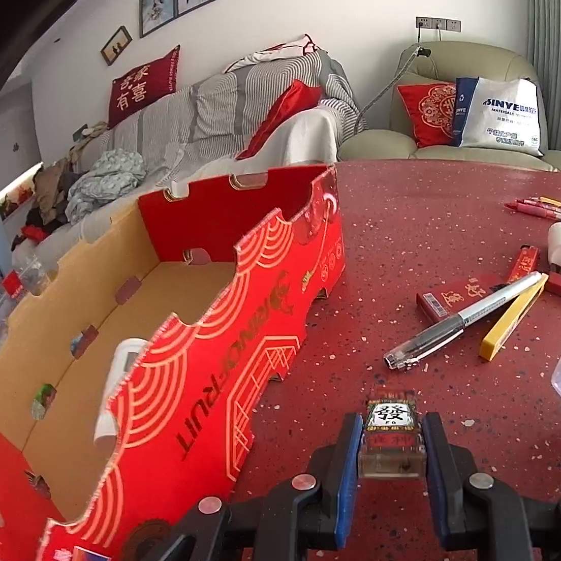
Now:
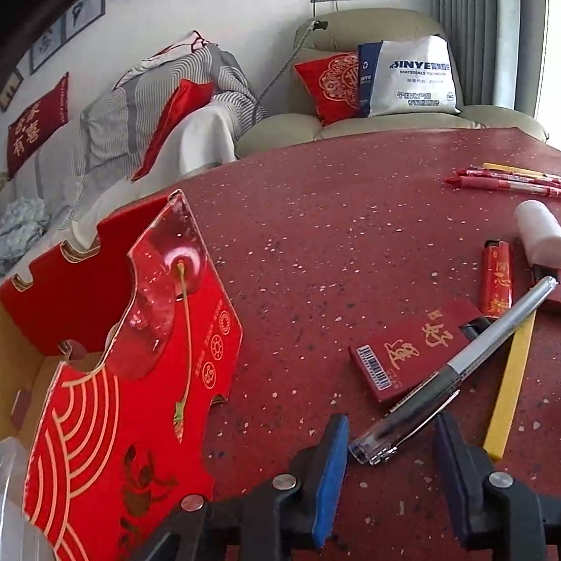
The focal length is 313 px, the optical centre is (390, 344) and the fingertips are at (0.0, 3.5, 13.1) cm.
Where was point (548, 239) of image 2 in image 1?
out of view
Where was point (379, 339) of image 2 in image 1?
[437, 286]
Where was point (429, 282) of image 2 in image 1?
[476, 262]
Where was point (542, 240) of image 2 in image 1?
[559, 246]
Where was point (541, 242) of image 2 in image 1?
[558, 248]
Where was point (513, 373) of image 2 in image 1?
[515, 311]
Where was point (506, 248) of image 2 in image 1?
[535, 251]
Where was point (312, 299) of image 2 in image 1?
[395, 257]
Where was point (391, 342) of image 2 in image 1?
[445, 291]
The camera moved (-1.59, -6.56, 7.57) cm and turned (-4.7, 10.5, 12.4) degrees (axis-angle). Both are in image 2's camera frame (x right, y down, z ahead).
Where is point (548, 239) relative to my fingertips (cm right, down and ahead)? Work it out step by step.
Match in image 1: out of view, so can't triangulate
Depth ≈ 17.0 cm
Right of the camera ≈ 9.9 cm
Down from the camera ≈ -6.6 cm
From the fingertips = (right, down, depth) - fingertips = (9.9, -6.6, 17.0) - (0.0, 3.5, 13.1) = (9.9, -10.1, 3.9) cm
Between the fingers? no
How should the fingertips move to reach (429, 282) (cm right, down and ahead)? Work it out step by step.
Match in image 1: (476, 262)
Lens distortion: too large to triangulate
Depth ≈ 18.7 cm
Right of the camera = (x - centre x) · depth / focal length = (429 - 390) · 18.7 / 313 = 2.3 cm
Down from the camera = (y - centre y) · depth / focal length = (282 - 344) · 18.7 / 313 = -3.7 cm
From the fingertips = (right, down, depth) - fingertips = (2.3, -3.7, 18.7) - (0.0, 3.5, 13.1) = (2.3, -7.2, 5.6) cm
Between the fingers? no
